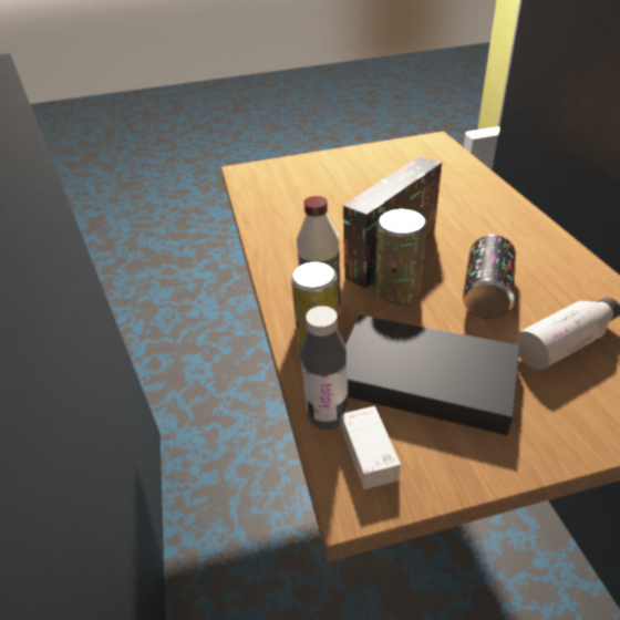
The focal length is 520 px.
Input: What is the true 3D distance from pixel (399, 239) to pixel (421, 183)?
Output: 15.6 cm
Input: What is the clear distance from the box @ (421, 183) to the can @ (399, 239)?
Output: 0.9 cm
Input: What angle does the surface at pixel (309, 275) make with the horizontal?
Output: 0 deg
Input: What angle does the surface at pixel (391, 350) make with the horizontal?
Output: 0 deg
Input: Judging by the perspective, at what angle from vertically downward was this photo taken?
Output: 50 deg
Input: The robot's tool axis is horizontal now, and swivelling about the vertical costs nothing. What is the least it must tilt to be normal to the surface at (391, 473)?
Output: 1 deg
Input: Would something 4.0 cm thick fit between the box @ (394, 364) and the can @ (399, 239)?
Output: yes
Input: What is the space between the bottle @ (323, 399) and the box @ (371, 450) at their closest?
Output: 0.6 cm
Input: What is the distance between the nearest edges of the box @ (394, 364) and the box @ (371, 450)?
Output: 2.6 cm
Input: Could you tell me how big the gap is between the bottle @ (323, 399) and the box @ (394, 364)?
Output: 0.5 cm
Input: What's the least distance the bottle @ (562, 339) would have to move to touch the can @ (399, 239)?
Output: 15.4 cm
